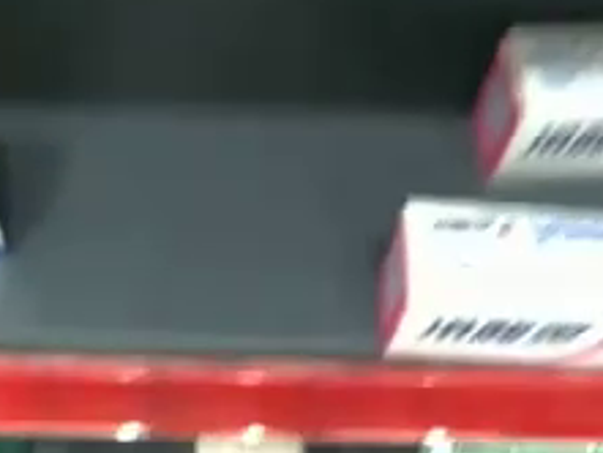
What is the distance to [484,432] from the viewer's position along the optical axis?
41.2 centimetres

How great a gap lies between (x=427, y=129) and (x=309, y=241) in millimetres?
92

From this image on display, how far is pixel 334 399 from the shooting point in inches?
15.56

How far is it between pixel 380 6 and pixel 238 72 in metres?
0.075

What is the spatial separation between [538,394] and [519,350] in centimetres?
2.8

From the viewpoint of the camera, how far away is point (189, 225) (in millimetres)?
411

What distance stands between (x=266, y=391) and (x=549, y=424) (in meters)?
0.129

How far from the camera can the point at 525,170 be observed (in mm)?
443

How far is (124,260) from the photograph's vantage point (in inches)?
15.66

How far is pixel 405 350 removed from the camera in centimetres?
38.7

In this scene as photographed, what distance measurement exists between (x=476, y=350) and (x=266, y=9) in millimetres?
185

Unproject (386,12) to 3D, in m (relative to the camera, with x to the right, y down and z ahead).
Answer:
(0.038, -0.101, 0.430)

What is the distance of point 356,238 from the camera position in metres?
0.418

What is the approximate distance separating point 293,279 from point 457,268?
0.269 feet

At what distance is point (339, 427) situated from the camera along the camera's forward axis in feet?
1.331

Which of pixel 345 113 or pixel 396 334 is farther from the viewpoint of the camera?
pixel 345 113

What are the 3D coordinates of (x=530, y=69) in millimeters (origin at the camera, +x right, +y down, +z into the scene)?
(101, -70, 413)

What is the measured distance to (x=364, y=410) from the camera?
15.77 inches

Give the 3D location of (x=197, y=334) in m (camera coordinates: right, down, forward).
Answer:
(-0.046, 0.047, 0.383)
